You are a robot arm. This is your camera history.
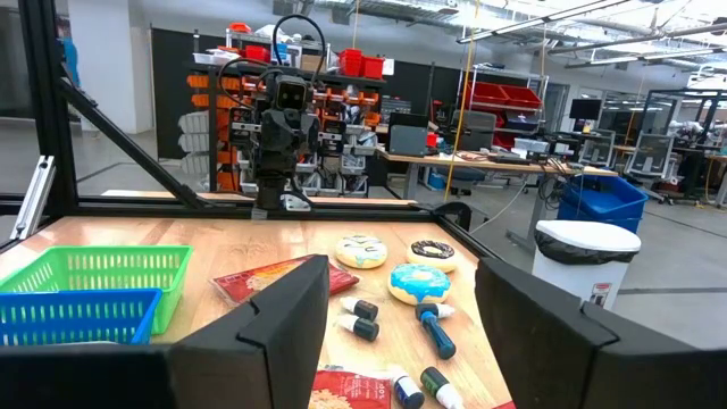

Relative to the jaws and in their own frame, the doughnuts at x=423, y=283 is 6.4 centimetres right, 20.6 centimetres down and 31.9 centimetres forward.
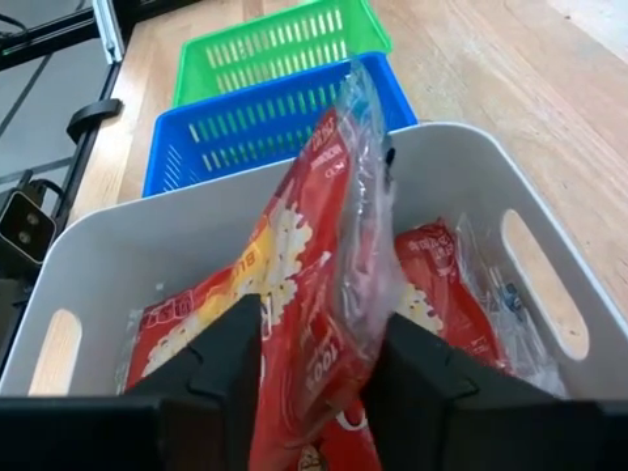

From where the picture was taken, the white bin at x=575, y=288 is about 12.3 centimetres away.
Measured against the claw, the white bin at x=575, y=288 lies right.
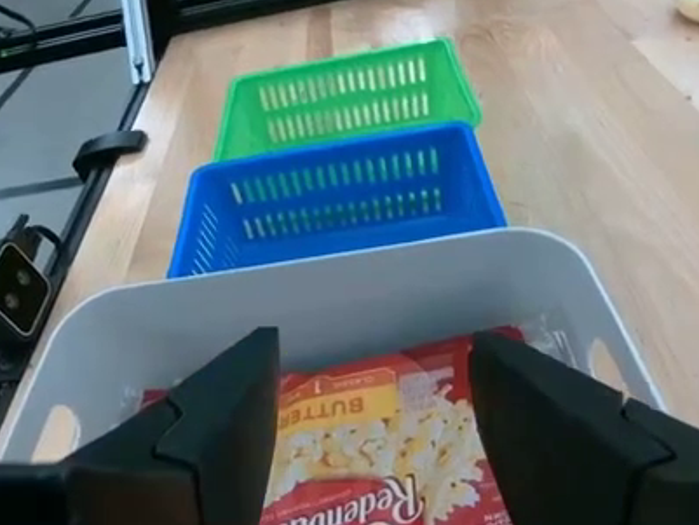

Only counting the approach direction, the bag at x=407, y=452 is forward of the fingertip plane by 6.0 centimetres.
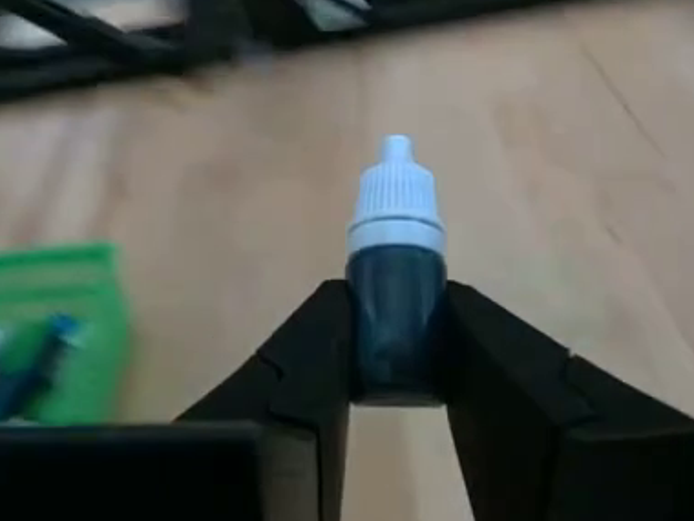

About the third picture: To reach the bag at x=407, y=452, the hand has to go right.
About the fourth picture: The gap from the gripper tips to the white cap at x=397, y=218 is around 1.7 centimetres.
